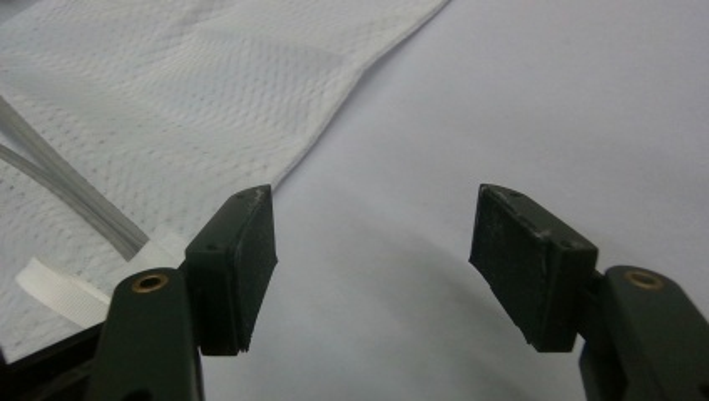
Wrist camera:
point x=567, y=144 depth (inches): 5.7
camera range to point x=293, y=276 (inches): 5.5
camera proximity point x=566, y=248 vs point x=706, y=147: point x=566, y=248
